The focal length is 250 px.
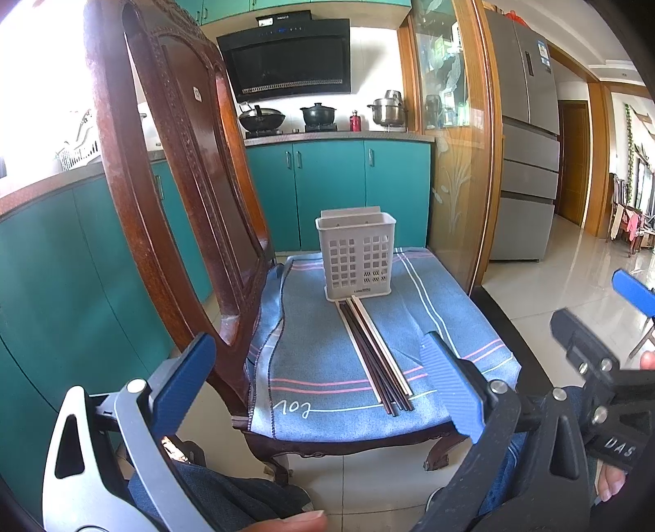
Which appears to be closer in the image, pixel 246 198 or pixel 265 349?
pixel 265 349

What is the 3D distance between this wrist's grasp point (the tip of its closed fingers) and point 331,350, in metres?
0.264

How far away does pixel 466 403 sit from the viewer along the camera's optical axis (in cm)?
6.4

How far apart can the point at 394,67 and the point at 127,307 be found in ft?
7.508

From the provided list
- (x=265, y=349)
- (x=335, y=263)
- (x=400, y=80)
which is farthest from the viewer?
(x=400, y=80)

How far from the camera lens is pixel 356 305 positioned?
0.470 m

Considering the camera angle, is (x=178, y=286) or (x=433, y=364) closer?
(x=433, y=364)

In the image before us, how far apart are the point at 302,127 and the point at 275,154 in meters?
0.531

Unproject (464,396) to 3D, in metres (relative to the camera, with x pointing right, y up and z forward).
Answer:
(0.051, -0.046, 0.066)

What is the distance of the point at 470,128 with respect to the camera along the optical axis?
87.4 centimetres

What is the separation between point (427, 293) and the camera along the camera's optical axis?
47.7 centimetres

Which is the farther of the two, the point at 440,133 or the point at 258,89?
the point at 258,89

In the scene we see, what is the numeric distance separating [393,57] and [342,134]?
1041 mm

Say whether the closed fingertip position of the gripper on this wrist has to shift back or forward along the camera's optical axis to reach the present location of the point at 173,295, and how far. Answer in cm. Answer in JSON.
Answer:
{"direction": "forward", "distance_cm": 5.8}

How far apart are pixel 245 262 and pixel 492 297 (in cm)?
129.4

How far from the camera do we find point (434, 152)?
4.412ft

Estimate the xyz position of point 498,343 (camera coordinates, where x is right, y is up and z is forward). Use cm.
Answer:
(28.2, -12.5, 30.3)

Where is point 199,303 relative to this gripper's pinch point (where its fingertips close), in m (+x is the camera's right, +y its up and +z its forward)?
(-0.115, -0.004, 0.094)

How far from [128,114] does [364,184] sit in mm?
1424

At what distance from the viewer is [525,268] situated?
4.364 ft

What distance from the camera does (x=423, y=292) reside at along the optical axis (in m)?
0.483

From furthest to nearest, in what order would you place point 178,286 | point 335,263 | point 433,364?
point 335,263, point 178,286, point 433,364

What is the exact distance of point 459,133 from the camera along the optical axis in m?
0.993

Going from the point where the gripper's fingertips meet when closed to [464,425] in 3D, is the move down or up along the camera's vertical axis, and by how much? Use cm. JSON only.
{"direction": "down", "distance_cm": 2.1}

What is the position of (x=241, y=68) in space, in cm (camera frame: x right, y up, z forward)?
(-54.7, 141.5, 135.1)

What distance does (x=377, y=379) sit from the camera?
31.6 centimetres

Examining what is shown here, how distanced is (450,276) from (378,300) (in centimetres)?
18.4
